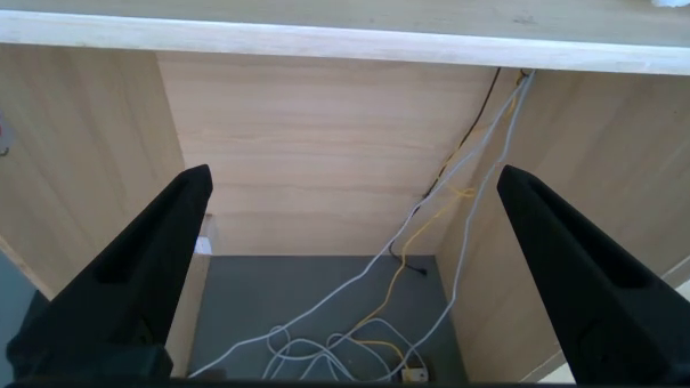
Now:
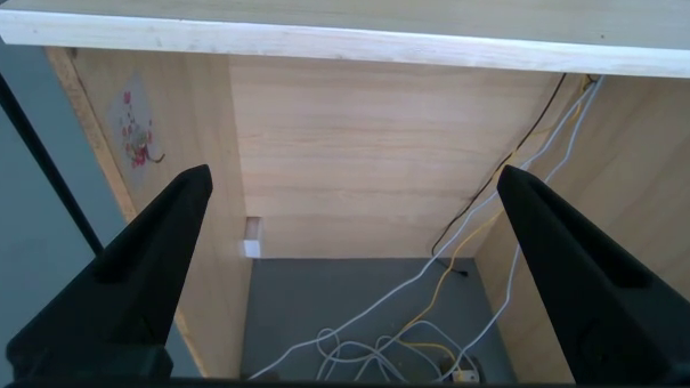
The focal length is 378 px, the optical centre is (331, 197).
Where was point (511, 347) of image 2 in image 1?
[463, 346]
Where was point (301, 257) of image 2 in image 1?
[259, 253]
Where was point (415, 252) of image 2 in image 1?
[370, 249]
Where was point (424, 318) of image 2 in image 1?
[378, 316]
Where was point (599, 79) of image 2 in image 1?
[530, 73]
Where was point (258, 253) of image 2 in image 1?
[209, 251]
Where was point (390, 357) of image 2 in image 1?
[340, 355]
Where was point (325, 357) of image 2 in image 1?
[274, 355]
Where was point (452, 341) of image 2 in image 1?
[404, 339]
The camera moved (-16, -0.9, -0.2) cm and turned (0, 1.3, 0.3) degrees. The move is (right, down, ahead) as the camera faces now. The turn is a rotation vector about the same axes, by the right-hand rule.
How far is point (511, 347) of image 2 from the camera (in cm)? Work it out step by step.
Match in image 1: (463, 346)
Lens distortion: small
Corrected for the turn = (463, 346) rotated by (0, -1.3, -0.3) degrees = (454, 344)
Shift in x = 454 - 511 = -57 px
Pixels from centre = 454 - 331 = 123 px
Depth = (focal length · move right - pixels from centre · move ahead) / shift = (378 · (-16) - 123 · (-0.2)) / (-57) = (-6048 - (-24.6)) / (-57) = -6023.4 / (-57) = 105.7 cm
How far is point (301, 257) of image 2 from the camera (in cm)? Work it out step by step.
Match in image 1: (259, 253)
Lens distortion: small
Corrected for the turn = (259, 253) rotated by (0, -1.3, -0.3) degrees = (250, 254)
Shift in x = 250 - 301 = -51 px
Pixels from centre = 250 - 331 = -81 px
Depth = (focal length · move right - pixels from centre · move ahead) / shift = (378 · (-16) - (-81) · (-0.2)) / (-51) = (-6048 - 16.2) / (-51) = -6064.2 / (-51) = 118.9 cm
